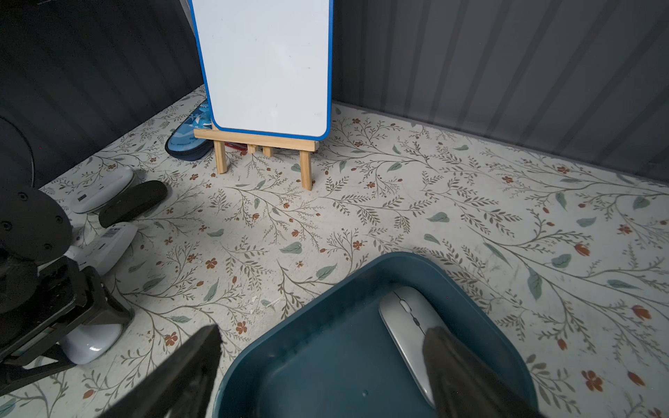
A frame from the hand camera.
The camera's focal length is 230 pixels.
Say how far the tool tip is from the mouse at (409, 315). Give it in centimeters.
The mouse at (409, 315) sits 20cm from the gripper's fingertips.
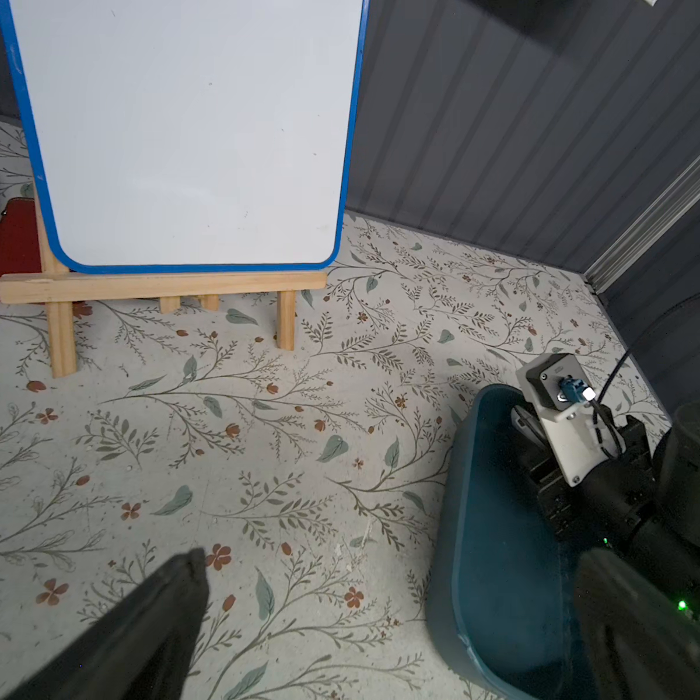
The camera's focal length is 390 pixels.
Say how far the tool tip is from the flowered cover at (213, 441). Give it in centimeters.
The flowered cover at (213, 441) sits 27cm from the gripper's fingertips.
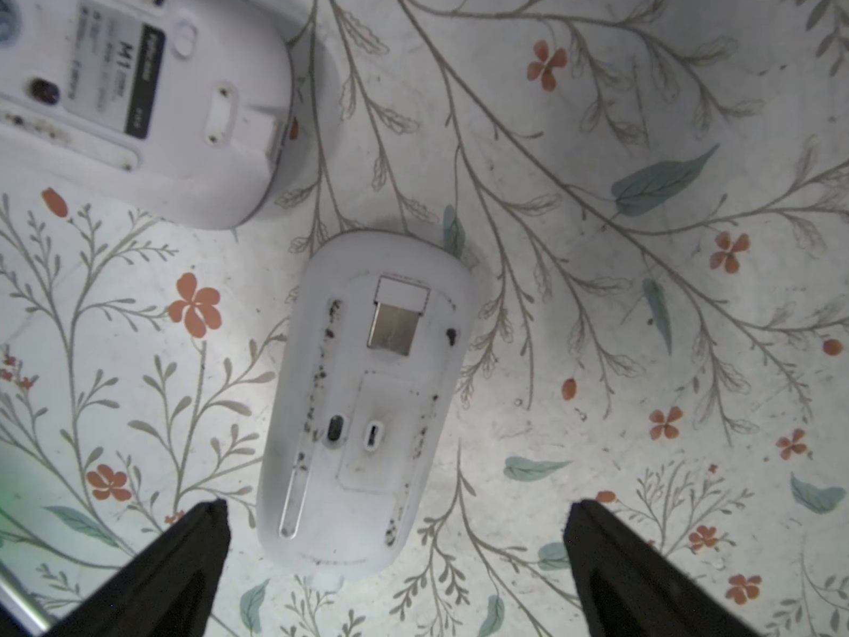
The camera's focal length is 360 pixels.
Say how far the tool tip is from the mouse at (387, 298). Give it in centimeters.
The mouse at (387, 298) sits 6cm from the gripper's fingertips.
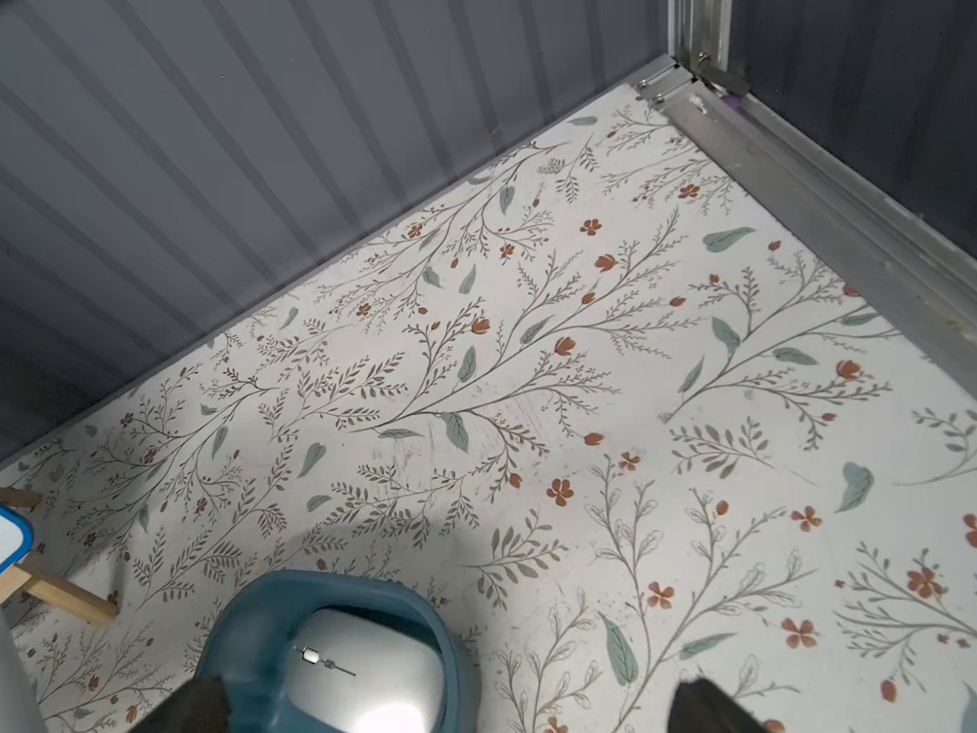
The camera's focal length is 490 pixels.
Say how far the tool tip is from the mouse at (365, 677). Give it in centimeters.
The mouse at (365, 677) sits 21cm from the gripper's fingertips.
